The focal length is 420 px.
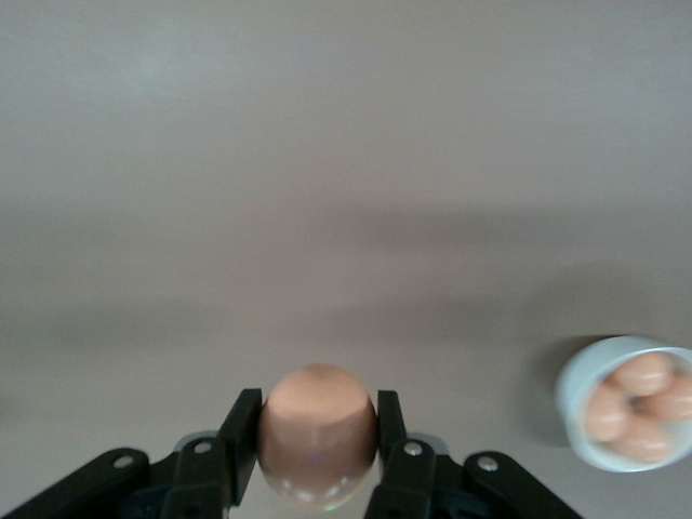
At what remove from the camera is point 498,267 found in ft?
1.133

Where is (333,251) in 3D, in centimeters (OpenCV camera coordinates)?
(-1.2, -0.8, 33.6)

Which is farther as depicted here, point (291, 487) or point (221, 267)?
point (221, 267)

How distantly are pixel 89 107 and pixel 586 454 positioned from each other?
47.8 centimetres

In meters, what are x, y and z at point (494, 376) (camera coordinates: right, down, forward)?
(0.131, 0.104, 0.374)

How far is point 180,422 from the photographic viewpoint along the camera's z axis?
373mm

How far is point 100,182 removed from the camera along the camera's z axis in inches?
12.34

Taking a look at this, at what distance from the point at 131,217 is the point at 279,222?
0.114 meters

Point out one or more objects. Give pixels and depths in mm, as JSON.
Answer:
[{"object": "brown egg", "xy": [318, 433], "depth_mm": 129}, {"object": "round white bowl", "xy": [571, 416], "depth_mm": 346}]

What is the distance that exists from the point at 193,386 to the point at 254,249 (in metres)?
0.138

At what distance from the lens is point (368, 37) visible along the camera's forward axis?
29.3 centimetres

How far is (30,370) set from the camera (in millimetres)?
354

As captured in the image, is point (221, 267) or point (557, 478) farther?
point (557, 478)

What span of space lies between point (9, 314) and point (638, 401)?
0.520 meters

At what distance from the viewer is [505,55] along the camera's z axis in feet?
0.985

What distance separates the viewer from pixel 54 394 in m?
0.361

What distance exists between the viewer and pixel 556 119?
314 mm
